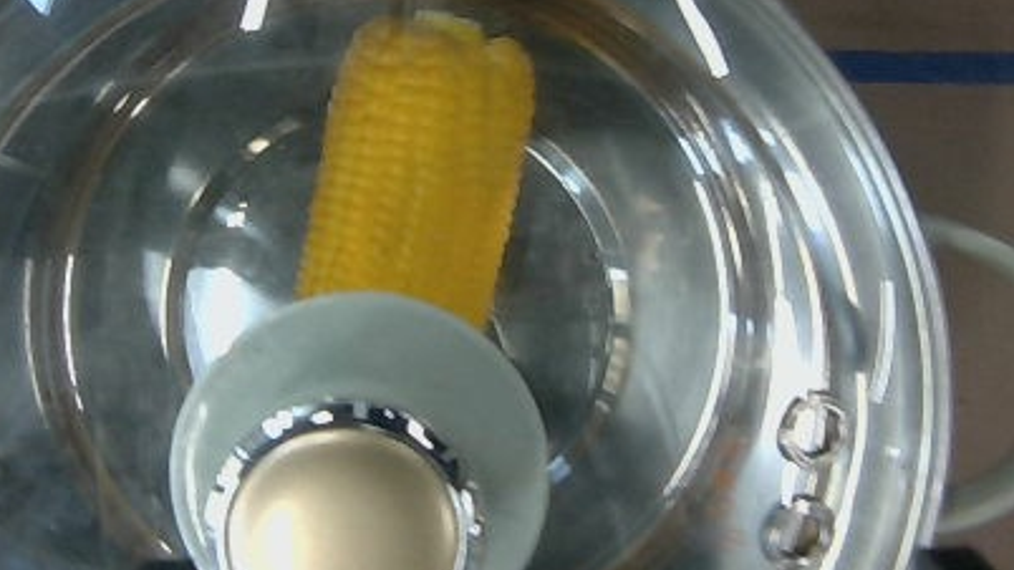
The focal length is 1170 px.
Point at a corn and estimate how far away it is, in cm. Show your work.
Pixel: (430, 122)
Opposite edges: (325, 145), (518, 181)
Size in the image = √((518 - 325)² + (181 - 145)²) = 196 px
Actual size ≈ 4.8 cm
Distance from the camera = focal length · actual size / size in the image = 1170 · 4.8 / 196 = 28.7 cm
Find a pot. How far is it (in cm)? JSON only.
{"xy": [609, 500], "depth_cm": 32.8}
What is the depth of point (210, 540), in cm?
19.3
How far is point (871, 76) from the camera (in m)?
0.368
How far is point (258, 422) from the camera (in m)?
0.196
